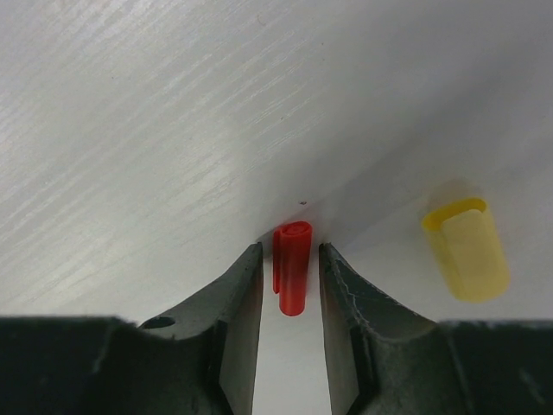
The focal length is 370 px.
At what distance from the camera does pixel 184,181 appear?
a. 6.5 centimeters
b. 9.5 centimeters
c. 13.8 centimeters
c.

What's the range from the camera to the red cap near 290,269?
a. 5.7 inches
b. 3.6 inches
a.

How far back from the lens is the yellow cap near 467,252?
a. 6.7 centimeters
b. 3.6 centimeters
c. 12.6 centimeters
c.

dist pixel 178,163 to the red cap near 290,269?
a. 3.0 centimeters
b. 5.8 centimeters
b.

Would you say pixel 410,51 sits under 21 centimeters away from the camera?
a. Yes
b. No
a.

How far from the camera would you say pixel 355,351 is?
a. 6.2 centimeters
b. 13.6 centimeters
a.

